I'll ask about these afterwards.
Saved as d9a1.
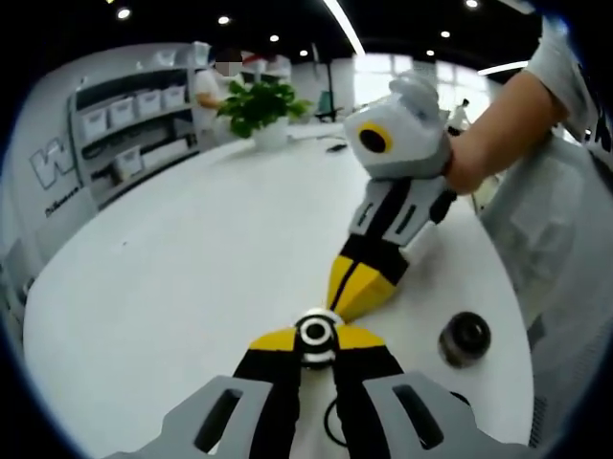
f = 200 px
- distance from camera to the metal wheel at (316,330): 12.7 centimetres
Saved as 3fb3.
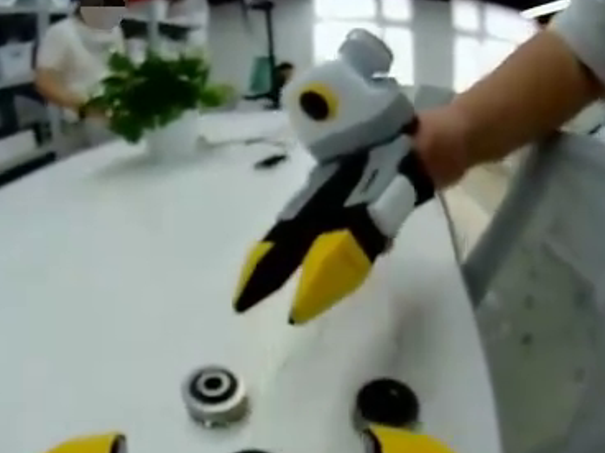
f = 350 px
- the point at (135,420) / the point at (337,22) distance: 505.6 centimetres
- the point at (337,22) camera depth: 423.0 centimetres
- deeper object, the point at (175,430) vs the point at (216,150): the point at (216,150)
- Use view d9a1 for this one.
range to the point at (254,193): 37.0 centimetres
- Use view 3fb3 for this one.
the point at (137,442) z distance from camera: 16.5 centimetres
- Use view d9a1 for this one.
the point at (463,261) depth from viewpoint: 17.9 centimetres
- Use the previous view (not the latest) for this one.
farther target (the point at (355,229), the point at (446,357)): the point at (355,229)
